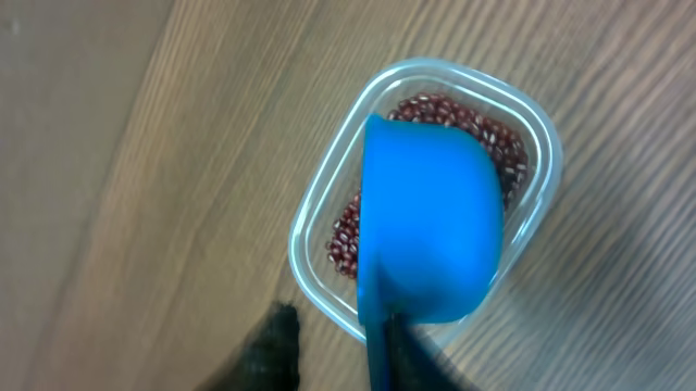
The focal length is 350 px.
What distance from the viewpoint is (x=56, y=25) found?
29.8 centimetres

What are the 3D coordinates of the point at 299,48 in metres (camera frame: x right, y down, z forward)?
(-0.039, -0.125, 0.302)

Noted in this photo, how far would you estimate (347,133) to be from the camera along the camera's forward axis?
210mm

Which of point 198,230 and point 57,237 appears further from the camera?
point 57,237

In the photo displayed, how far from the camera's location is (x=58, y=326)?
0.43m

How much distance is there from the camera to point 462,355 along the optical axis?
0.25m

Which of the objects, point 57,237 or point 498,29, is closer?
point 498,29

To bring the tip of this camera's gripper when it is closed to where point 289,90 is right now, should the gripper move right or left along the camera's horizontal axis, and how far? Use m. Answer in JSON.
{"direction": "left", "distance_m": 0.047}

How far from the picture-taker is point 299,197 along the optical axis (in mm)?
300

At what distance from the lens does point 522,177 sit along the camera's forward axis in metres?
0.19

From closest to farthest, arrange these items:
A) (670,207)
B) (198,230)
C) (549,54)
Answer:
(670,207) < (549,54) < (198,230)

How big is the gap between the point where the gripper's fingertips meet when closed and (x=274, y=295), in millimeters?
229

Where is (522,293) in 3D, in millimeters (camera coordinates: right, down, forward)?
(118, 67, 234)

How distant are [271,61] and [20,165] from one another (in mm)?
258

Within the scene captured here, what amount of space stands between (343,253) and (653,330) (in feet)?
0.62

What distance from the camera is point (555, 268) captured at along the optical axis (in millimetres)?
226

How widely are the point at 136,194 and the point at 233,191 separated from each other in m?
0.13

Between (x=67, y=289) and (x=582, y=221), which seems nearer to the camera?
(x=582, y=221)

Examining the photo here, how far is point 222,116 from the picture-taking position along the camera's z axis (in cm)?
33.5

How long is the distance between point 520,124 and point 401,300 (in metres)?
0.15

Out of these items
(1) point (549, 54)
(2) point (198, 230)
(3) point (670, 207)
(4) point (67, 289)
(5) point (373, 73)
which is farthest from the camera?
(4) point (67, 289)

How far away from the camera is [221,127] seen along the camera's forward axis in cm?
33.4

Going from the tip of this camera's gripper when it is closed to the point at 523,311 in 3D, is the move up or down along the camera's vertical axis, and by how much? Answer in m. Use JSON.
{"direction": "down", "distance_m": 0.043}

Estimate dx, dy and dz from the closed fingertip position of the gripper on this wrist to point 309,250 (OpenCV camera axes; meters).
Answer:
(-0.022, 0.001, 0.131)

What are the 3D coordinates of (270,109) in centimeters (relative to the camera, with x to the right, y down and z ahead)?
(-6.6, -7.5, 31.4)

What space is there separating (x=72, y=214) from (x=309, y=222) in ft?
1.10
